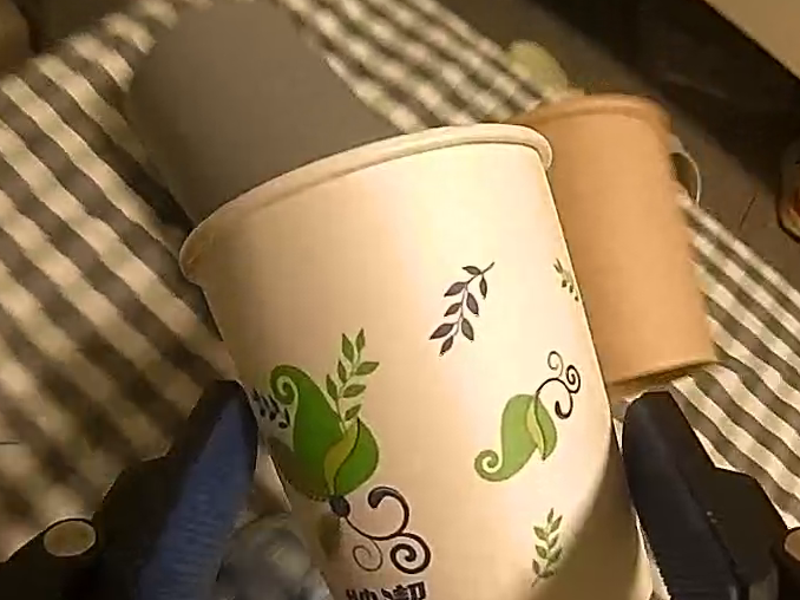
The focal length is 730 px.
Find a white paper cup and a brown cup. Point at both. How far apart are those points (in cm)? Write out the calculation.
White paper cup: at (393, 298), depth: about 9.6 cm
Brown cup: at (616, 148), depth: about 22.3 cm
Offset across the image: about 6.8 cm
Depth offset = 22.3 - 9.6 = 12.7 cm
Distance = sqrt(offset across the image^2 + depth offset^2) = sqrt(6.8^2 + 12.7^2) = 14.4 cm
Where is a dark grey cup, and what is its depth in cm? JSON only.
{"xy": [229, 100], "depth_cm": 20.8}
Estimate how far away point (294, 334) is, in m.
0.099
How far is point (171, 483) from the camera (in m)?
0.083
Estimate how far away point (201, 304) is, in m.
0.234
